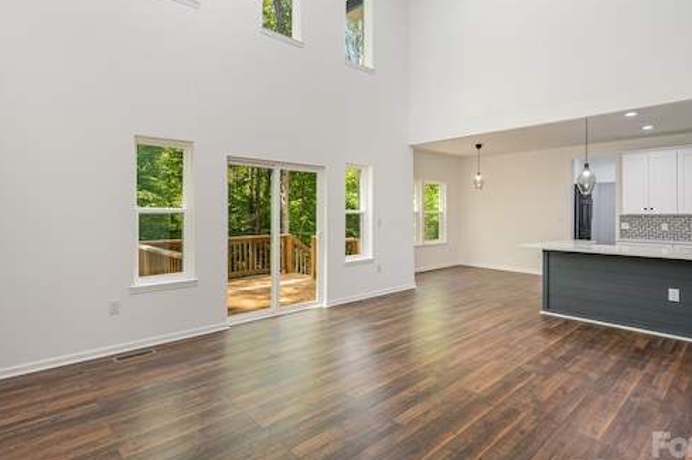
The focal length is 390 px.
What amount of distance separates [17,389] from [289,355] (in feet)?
6.93

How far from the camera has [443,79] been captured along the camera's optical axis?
6.35m

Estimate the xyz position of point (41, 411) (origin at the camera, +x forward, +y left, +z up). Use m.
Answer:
(2.75, 2.10, -1.25)

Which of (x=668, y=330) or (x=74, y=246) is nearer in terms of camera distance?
(x=74, y=246)

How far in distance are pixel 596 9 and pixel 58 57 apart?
19.5ft

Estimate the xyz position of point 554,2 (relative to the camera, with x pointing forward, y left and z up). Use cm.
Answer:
(511, -279, 306)

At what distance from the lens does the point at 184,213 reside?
4304 millimetres

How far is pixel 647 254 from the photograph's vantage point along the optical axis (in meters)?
4.29

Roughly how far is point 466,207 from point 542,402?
7.30 meters

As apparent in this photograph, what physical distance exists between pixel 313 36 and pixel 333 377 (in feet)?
14.6

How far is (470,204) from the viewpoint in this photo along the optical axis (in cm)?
964

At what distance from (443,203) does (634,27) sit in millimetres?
5351

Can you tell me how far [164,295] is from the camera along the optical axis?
13.5ft

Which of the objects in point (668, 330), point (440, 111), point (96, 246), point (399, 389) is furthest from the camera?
point (440, 111)

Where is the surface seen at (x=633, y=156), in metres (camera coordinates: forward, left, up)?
(6.64, -4.91, 1.27)

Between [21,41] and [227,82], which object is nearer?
[21,41]

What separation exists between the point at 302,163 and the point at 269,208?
0.77 metres

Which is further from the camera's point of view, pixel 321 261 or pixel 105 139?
pixel 321 261

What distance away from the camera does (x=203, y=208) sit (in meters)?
4.33

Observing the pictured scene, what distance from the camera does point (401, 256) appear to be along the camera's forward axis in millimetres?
6873

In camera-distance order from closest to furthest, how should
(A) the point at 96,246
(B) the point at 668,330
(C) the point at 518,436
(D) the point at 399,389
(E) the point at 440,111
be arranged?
(C) the point at 518,436, (D) the point at 399,389, (A) the point at 96,246, (B) the point at 668,330, (E) the point at 440,111

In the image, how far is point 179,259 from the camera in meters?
4.33

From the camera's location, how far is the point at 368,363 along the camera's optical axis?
356cm
